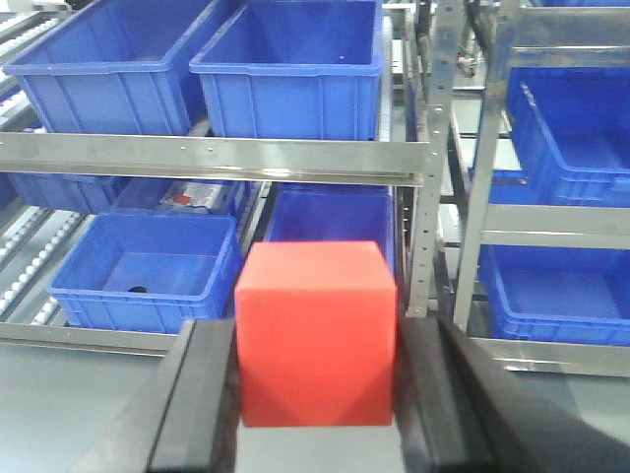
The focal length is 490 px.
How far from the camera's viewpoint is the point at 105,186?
1374 mm

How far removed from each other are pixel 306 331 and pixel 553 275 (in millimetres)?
1587

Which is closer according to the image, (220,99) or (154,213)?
(220,99)

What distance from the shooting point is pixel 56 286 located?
1.49m

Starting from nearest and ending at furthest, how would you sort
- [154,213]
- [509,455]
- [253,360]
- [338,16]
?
[509,455] < [253,360] < [338,16] < [154,213]

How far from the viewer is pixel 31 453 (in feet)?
4.86

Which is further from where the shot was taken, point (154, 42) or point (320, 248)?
point (154, 42)

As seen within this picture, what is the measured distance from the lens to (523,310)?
4.670 feet

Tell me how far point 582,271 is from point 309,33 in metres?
1.10

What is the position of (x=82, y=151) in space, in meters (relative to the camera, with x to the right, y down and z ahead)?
(-0.438, -0.132, 0.918)

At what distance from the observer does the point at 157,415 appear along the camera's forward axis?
8.0cm

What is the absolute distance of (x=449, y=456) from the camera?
74 mm

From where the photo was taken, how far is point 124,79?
0.89m

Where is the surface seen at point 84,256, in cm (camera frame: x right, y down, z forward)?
(-74.4, 11.2, 157.4)

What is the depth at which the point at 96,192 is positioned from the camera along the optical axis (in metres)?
1.43

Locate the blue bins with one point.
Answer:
(284, 58)

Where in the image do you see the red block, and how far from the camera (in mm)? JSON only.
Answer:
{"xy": [317, 324], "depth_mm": 96}

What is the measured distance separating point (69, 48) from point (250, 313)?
1300mm

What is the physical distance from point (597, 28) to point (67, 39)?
3.643 ft
